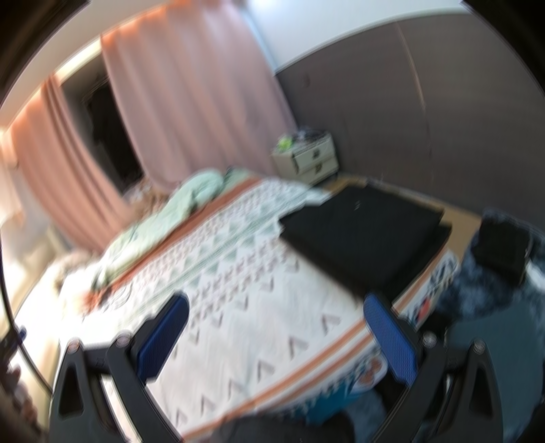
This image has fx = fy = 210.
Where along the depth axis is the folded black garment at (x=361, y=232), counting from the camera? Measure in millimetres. 415 millimetres
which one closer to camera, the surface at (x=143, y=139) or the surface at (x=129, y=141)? the surface at (x=143, y=139)
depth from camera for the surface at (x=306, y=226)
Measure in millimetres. 496 millimetres
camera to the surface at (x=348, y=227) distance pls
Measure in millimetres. 443 millimetres
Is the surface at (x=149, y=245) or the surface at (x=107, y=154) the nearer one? the surface at (x=149, y=245)
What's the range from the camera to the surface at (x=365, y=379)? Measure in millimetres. 407 millimetres
